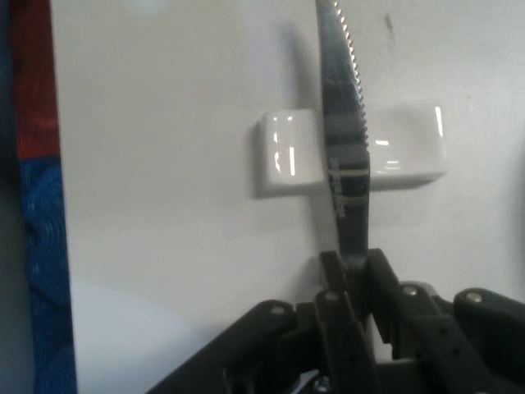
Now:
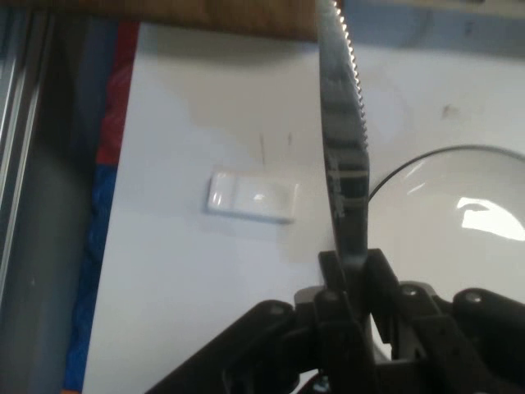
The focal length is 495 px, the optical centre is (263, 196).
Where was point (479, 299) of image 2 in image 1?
on the gripper
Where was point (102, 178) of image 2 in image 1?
[33, 179]
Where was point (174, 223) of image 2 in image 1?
[201, 229]
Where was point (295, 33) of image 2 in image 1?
out of view
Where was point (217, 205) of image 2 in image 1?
[286, 176]
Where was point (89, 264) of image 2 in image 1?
[44, 311]
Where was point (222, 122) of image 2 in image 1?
[250, 16]
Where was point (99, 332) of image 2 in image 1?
out of view
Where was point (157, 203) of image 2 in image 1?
[158, 198]
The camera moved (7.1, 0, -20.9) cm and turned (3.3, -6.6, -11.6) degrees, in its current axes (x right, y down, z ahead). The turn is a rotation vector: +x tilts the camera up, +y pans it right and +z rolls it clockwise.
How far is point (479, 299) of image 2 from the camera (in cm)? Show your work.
In image 1: it moves with the camera, so can't triangulate
Estimated depth ~ 13.7 cm
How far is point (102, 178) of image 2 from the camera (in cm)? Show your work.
In image 1: (33, 179)
Lens distortion: small
Without the rotation = (33, 179) rotated by (-3.3, 6.6, 11.6) degrees = (104, 169)
Shift in y = 169 - 178 = -9 px, too small to triangulate
Estimated depth ~ 67.7 cm
